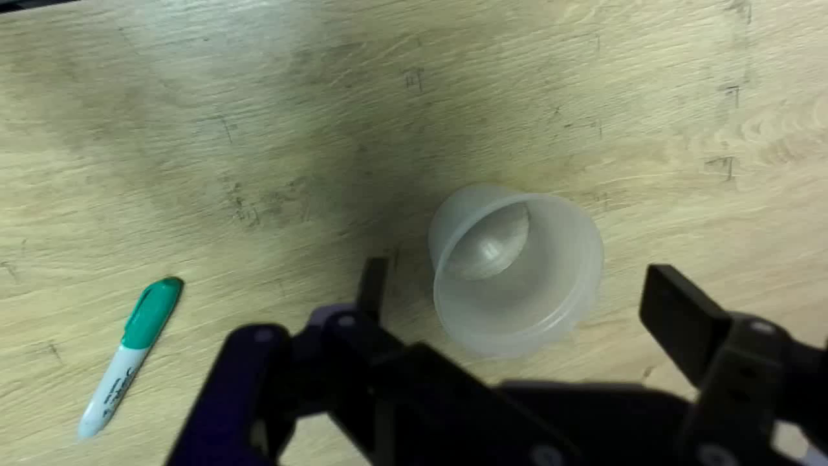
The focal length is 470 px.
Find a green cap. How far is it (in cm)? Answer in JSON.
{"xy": [159, 296], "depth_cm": 31.6}
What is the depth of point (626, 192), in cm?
39.6
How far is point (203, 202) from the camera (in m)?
0.31
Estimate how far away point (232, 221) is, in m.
0.32
